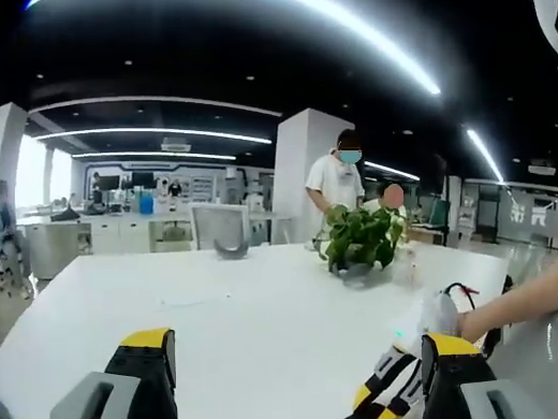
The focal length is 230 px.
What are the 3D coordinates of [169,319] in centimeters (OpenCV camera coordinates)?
(-27.1, 25.5, 45.2)

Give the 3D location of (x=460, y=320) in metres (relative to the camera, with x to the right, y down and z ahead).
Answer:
(0.197, 0.120, 0.165)

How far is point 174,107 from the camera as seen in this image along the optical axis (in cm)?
341.4

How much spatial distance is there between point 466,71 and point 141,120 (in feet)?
17.272

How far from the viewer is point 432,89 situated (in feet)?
6.448

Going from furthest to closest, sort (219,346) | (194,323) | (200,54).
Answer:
(200,54) → (194,323) → (219,346)

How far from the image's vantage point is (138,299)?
52.4cm

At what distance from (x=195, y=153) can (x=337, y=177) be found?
13.909 ft

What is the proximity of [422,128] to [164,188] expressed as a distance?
528.9 centimetres

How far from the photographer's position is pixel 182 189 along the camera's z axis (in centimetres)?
479.7

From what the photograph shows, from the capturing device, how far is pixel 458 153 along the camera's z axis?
3.487 metres

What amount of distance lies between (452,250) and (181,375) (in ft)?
5.532

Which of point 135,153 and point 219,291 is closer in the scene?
point 219,291

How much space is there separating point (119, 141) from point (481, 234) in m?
8.978

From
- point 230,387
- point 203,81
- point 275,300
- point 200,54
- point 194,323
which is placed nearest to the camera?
point 230,387

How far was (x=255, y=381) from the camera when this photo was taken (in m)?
0.288

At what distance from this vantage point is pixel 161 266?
82.6 centimetres

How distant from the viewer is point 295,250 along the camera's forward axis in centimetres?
123.3

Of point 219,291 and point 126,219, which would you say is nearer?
point 219,291

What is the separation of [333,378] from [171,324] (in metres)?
0.368

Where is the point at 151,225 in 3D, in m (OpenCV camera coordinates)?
(-1.533, 0.161, 2.412)

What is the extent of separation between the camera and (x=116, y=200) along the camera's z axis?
3.961 m
